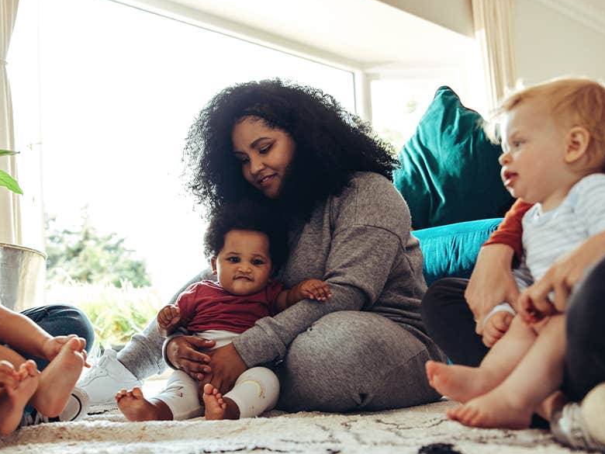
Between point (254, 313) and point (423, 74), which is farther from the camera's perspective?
point (423, 74)

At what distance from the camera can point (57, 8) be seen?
3091mm

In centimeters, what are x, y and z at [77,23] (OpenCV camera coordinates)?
(-109, -99, 324)

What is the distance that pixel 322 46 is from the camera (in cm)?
416

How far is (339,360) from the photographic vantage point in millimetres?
1363

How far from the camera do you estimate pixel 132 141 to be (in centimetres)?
385

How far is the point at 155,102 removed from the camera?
12.5 ft

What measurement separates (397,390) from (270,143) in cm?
63

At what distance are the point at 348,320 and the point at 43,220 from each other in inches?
67.2

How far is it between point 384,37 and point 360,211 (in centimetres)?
286

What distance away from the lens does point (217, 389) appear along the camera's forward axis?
4.58 feet

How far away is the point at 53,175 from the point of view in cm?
335

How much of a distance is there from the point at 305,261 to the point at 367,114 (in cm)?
296

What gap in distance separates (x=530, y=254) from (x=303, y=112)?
793 mm

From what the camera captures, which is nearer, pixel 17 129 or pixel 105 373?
pixel 105 373

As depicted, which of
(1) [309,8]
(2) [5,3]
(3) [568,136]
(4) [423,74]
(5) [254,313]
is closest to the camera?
(3) [568,136]

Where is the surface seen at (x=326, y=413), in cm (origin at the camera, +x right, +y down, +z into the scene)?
(5, 38, 141)

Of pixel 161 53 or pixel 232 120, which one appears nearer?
pixel 232 120

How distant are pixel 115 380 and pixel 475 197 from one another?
4.06 feet

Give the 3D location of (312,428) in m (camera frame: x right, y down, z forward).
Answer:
(0.02, 0.32, 1.08)

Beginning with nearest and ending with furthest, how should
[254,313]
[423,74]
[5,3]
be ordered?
[254,313] → [5,3] → [423,74]

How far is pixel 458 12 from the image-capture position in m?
4.27

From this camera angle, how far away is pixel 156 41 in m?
3.60
